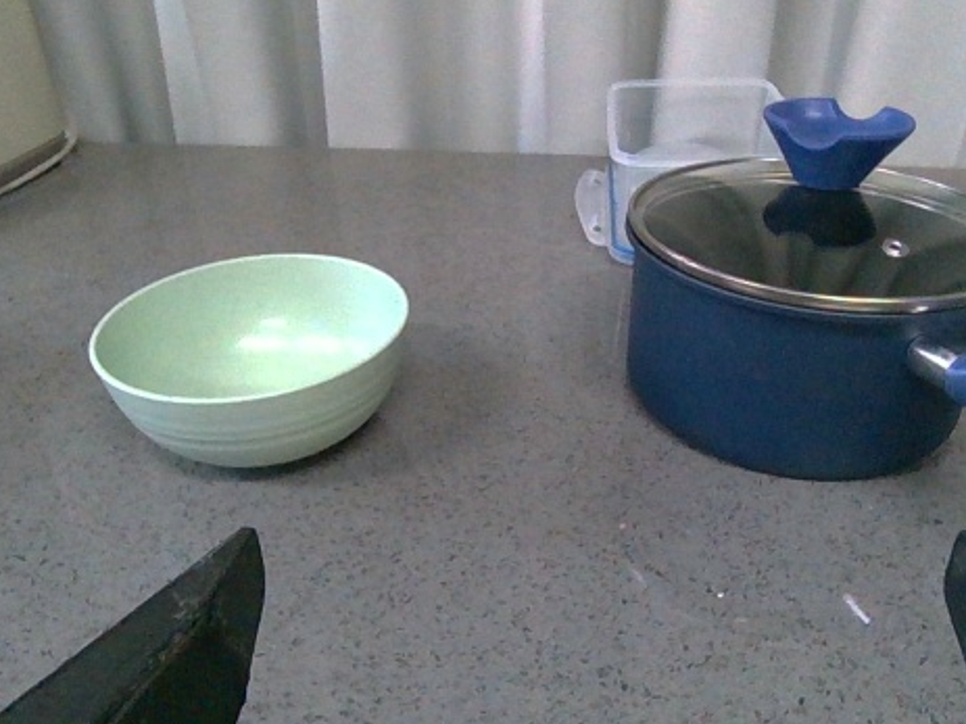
**Question:** Should you shift left or right to be lined up with the green bowl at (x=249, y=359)?
**Answer:** left

**Question:** Along the direction of approach, how far does the green bowl lie ahead of the tips?
**Answer:** around 287 mm

